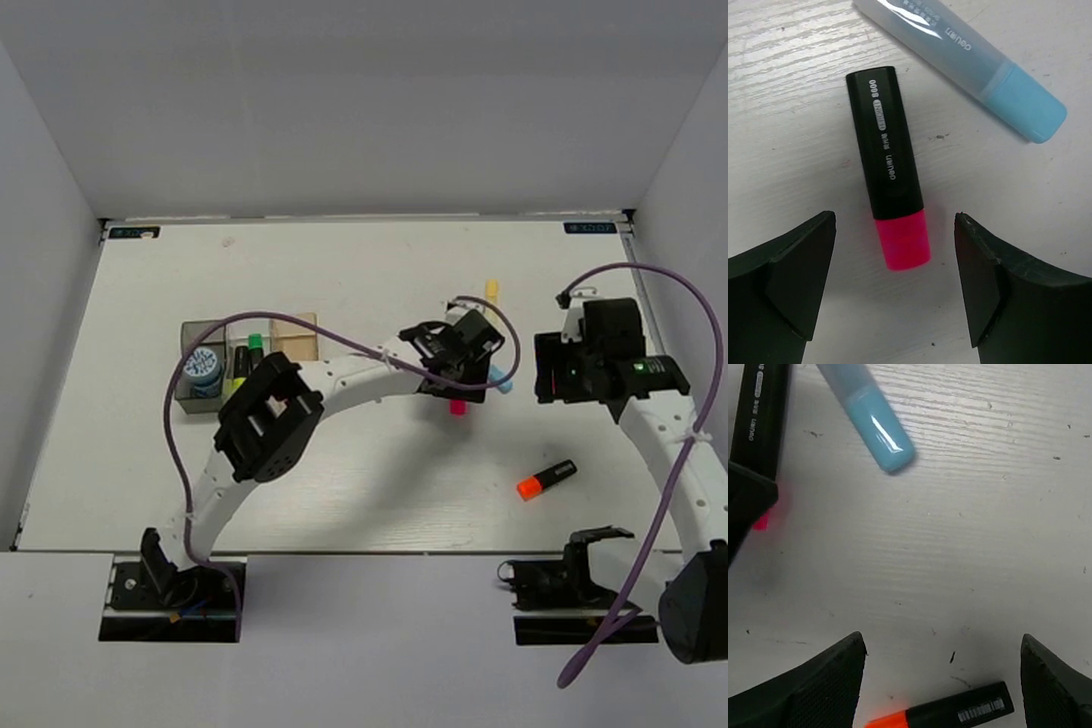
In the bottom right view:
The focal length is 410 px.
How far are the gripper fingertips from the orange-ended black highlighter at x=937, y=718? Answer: approx. 14.3 cm
